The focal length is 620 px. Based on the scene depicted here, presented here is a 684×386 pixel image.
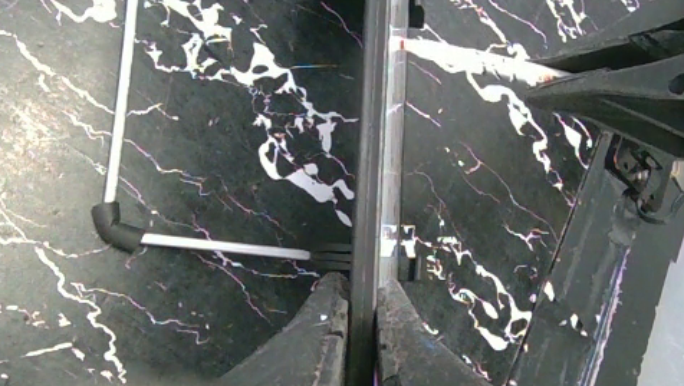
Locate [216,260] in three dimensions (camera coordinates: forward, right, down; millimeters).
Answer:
(302, -60, 33)

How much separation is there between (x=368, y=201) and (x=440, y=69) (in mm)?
298

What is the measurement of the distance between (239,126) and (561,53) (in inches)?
6.29

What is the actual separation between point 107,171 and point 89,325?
2.68 inches

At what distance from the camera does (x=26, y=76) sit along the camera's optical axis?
27.3cm

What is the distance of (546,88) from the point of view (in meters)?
0.277

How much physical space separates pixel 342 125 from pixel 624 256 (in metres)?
0.268

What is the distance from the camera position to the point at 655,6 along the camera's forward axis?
9.57 inches

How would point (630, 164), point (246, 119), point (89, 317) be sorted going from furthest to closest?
point (630, 164) → point (246, 119) → point (89, 317)

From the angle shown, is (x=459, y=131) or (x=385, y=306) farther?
(x=459, y=131)

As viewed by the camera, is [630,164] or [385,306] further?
[630,164]

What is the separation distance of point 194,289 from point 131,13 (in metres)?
0.135

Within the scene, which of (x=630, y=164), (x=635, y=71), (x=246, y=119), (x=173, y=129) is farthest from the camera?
(x=630, y=164)

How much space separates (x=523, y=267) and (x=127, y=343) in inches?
10.23

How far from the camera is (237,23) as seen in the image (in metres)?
0.332

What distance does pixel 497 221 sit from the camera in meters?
0.410

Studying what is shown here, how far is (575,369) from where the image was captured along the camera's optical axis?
1.393 feet

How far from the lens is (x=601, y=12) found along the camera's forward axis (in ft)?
1.709

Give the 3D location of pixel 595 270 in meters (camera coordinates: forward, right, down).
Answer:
(0.456, 0.191, 0.058)

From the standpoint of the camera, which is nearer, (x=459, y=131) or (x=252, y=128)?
(x=252, y=128)

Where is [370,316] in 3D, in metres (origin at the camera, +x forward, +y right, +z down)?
(0.120, 0.006, 0.024)

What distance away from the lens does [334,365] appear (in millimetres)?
91

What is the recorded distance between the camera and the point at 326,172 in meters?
0.345
